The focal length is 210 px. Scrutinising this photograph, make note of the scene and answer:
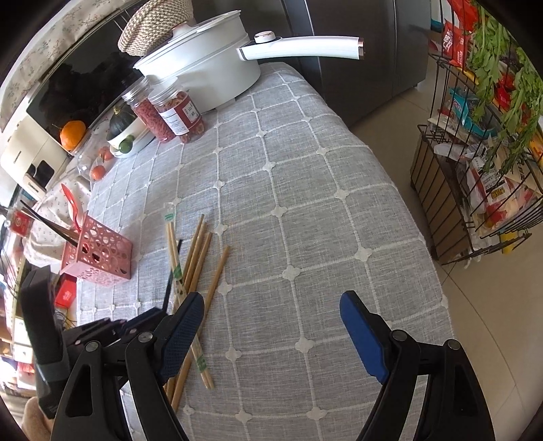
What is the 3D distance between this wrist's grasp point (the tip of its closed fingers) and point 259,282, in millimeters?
75

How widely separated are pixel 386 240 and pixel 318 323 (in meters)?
0.10

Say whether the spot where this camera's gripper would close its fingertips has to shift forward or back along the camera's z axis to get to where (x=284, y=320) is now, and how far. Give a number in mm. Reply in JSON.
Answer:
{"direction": "forward", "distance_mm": 52}

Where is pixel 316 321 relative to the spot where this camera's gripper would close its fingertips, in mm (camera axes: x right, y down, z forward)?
(38, 37, 44)

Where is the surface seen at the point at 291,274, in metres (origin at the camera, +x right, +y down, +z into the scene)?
(0.017, 0.034, 0.197)

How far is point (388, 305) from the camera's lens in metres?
0.16

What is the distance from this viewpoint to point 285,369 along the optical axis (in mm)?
162

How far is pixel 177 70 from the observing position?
233mm

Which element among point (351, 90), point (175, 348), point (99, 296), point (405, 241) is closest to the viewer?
point (175, 348)

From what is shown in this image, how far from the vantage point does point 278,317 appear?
18.4 centimetres

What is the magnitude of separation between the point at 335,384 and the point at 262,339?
0.08 m

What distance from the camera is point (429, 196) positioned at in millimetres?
382

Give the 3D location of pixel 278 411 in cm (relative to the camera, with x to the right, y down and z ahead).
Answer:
(0.5, 15.9, 14.4)

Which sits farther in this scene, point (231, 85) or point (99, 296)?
point (231, 85)

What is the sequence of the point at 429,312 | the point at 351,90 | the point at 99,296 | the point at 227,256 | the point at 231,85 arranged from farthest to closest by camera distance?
the point at 351,90, the point at 231,85, the point at 99,296, the point at 227,256, the point at 429,312

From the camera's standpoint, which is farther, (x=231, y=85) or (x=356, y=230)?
(x=231, y=85)

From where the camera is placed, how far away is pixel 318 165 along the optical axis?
0.769ft

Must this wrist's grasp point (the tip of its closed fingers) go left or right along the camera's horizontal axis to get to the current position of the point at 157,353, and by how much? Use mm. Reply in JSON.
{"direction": "left", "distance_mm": 47}

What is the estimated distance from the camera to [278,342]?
17.5 cm

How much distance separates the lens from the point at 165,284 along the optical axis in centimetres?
23.3

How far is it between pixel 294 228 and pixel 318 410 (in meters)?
0.18

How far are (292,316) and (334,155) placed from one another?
7.44 inches

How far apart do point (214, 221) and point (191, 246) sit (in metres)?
0.04

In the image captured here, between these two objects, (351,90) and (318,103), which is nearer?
(318,103)

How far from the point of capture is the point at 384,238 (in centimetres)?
18.1

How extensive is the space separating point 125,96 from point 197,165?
8.12 inches

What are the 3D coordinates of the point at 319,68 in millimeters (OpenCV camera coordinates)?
(107, -391, 355)
